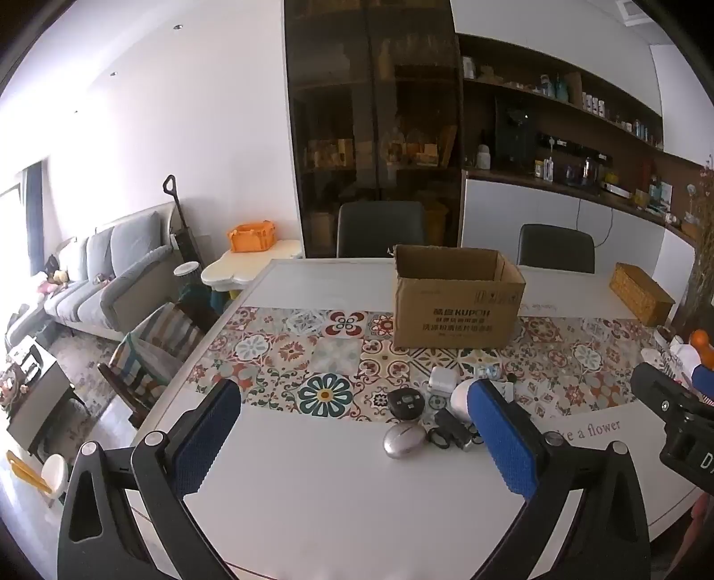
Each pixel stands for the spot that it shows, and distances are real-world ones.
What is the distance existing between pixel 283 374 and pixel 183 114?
7.071ft

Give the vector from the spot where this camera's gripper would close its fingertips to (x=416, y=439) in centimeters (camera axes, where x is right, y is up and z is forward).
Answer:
(8.3, -14.5, 19.5)

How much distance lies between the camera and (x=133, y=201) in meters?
1.833

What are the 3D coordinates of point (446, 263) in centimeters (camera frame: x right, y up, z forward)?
(19.6, 8.4, 55.9)

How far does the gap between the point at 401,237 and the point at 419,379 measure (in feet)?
2.596

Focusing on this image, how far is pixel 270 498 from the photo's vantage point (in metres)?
0.279

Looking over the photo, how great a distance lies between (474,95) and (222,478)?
1.857 m

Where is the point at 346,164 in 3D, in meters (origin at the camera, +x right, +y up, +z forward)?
(-0.037, 0.714, 1.283)

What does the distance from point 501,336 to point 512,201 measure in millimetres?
932

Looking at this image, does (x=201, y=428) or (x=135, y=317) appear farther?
(x=135, y=317)

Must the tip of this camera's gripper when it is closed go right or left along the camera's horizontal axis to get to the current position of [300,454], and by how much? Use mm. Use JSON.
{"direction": "left", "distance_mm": 76}

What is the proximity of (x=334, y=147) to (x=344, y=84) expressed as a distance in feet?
1.151

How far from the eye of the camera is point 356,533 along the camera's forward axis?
24.0cm

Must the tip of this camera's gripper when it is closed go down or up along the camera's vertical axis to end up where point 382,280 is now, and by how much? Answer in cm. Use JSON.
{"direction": "up", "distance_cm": 9.7}

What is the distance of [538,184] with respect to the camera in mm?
1006

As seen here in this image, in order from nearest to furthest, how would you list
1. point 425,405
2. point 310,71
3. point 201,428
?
point 201,428 → point 425,405 → point 310,71

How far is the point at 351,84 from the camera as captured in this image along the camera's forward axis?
1.027 metres

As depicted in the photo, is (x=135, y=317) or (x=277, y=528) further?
(x=135, y=317)

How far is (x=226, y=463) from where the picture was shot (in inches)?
12.55

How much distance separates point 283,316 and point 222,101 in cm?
177.6

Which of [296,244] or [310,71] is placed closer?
[310,71]

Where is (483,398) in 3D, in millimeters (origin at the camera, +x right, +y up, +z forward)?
(50, -37, 93)

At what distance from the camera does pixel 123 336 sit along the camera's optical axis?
138.1cm

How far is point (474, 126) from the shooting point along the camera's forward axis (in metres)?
1.221

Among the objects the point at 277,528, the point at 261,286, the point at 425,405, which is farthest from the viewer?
the point at 261,286

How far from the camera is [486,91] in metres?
1.075

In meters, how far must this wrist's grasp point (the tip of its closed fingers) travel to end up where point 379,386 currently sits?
0.330
